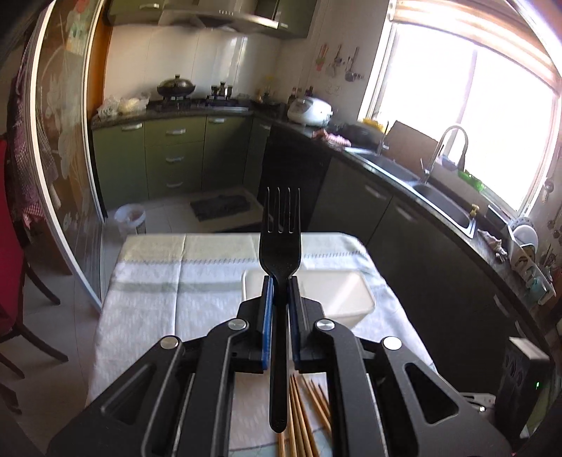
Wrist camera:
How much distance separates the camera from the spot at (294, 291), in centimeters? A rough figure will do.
10 cm

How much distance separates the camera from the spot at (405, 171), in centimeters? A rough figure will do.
110 cm

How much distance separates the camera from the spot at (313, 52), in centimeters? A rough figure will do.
149 cm

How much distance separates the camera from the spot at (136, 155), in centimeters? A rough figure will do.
123 cm

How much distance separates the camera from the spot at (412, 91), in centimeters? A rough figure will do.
109 cm

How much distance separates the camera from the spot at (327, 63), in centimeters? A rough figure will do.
144 cm

